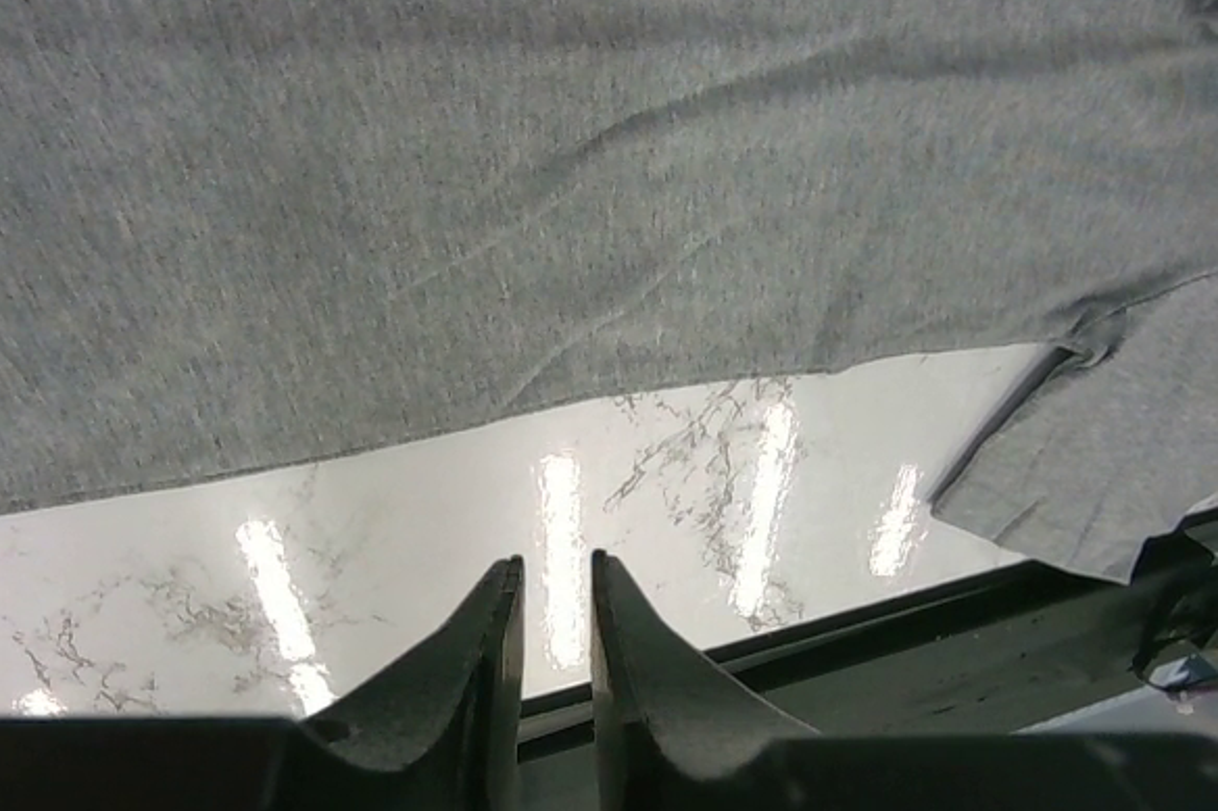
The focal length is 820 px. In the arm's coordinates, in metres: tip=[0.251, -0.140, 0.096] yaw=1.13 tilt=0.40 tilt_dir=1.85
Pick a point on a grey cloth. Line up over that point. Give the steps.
Grey cloth: at (224, 219)
Spot straight below the gripper: (454, 353)
Error right in the picture ~ -0.048 m
Error up in the picture ~ 0.044 m
Picture right, in the arm's axes = (cos(yaw), sin(yaw)) = (cos(1.13), sin(1.13)) = (0.427, 0.904)
Picture up, in the arm's axes = (-sin(yaw), cos(yaw)) = (-0.904, 0.427)
Move = error right * picture right + error up * picture up = -0.048 * (0.427, 0.904) + 0.044 * (-0.904, 0.427) = (-0.060, -0.025) m
Target = tip + move = (0.251, -0.140) + (-0.060, -0.025) = (0.191, -0.165) m
Length of the move = sqrt((-0.060)**2 + (-0.025)**2) = 0.065 m
Lined up to begin with (within 0.02 m)? 0.065 >= 0.02, so no
